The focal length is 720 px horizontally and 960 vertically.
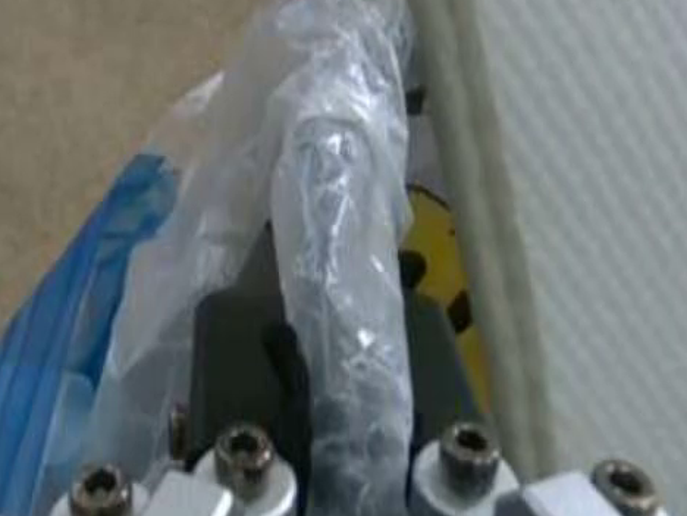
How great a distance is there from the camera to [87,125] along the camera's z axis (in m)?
0.69

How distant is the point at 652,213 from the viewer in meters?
0.15

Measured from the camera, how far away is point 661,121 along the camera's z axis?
151 mm

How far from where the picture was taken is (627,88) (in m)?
0.15

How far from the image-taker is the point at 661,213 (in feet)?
0.51

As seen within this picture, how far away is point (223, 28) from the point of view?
2.998 ft

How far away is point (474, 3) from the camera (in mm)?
131

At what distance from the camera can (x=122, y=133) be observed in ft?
2.32
